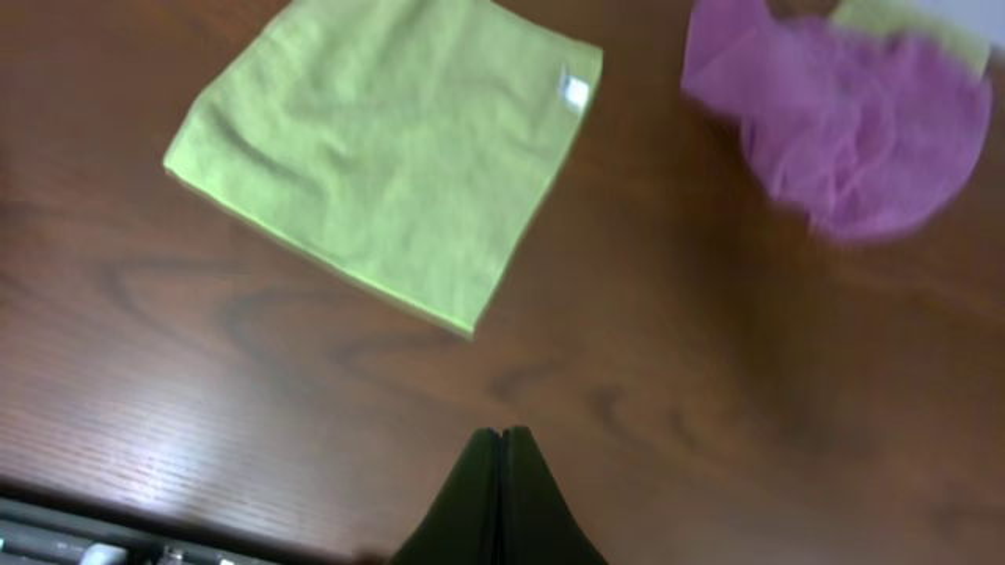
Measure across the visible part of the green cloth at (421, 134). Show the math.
Actual span ≈ 29.0 cm
Edge pixels: (252, 44), (541, 199)
Apparent span = √((541 − 252)² + (199 − 44)²) = 328 px
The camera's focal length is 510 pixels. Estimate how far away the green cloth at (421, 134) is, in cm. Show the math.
Depth = focal length × actual span / apparent span = 510 × 29.0 / 328 = 45.1 cm
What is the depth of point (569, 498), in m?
0.44
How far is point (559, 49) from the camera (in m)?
0.50
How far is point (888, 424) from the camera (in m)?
0.52
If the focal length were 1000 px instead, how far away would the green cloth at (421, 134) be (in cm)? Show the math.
Depth = focal length × actual span / apparent span = 1000 × 29.0 / 328 = 88.4 cm
